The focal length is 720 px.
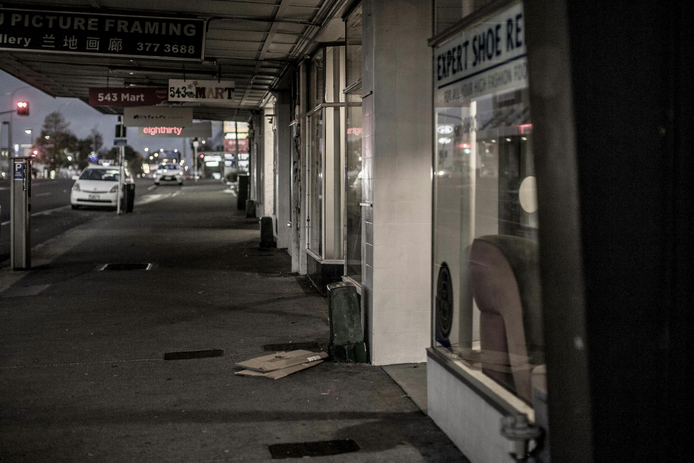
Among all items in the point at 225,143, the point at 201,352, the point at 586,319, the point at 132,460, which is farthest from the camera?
the point at 225,143

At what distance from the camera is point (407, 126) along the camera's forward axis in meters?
6.72

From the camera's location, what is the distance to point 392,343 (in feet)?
22.3

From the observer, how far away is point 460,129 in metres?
4.90

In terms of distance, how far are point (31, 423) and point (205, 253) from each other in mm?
10248

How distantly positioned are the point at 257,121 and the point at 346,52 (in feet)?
46.2

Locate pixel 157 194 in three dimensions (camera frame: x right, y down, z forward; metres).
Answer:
(-11.61, -2.27, 44.12)

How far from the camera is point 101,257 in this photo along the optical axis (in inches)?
569

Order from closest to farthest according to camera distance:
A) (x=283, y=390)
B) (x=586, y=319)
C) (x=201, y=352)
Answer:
1. (x=586, y=319)
2. (x=283, y=390)
3. (x=201, y=352)

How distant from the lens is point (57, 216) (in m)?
24.9

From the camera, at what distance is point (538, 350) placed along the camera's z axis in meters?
4.12

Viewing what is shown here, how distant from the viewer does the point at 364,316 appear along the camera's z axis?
7059 mm

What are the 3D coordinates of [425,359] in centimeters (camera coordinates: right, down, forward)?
(75, 122, 688)

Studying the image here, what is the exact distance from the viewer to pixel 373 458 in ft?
14.6

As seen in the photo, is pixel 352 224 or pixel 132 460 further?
pixel 352 224

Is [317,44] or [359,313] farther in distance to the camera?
[317,44]

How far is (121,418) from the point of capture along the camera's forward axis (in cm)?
519

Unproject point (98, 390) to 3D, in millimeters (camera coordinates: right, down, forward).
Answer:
(-2013, 1291, 5852)

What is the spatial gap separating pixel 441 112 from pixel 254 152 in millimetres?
20572

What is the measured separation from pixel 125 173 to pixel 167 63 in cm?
1775

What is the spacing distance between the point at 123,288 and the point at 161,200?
26.5 meters

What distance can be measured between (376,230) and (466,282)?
198 centimetres
